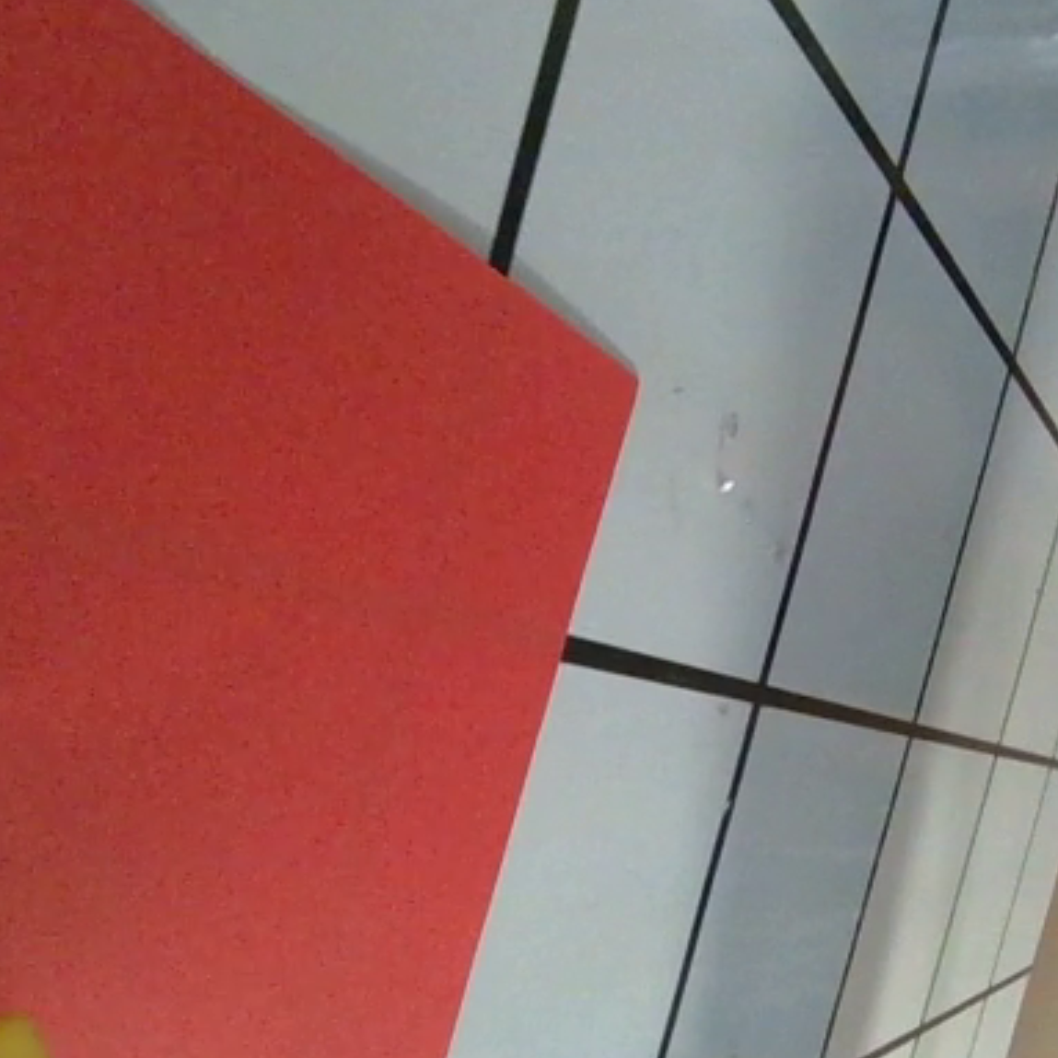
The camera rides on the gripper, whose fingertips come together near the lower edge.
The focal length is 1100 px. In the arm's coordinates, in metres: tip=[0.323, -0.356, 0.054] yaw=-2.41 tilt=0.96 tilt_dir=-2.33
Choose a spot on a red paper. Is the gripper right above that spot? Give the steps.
Red paper: at (136, 498)
Where the gripper would land: (247, 893)
Gap right in the picture ≈ -0.006 m
Gap up in the picture ≈ 0.044 m
Picture right, in the arm's axes = (cos(yaw), sin(yaw)) = (cos(-2.41), sin(-2.41)) = (-0.744, -0.668)
Picture up, in the arm's axes = (-sin(yaw), cos(yaw)) = (0.668, -0.744)
Move = gap right × picture right + gap up × picture up = -0.006 × (-0.744, -0.668) + 0.044 × (0.668, -0.744) = (0.034, -0.029) m
Goal = tip + move = (0.323, -0.356) + (0.034, -0.029) = (0.357, -0.385) m
Distance to move = √(0.034² + (-0.029)²) = 0.045 m
Lined up (within 0.02 m)? 0.045 ≥ 0.02, so no
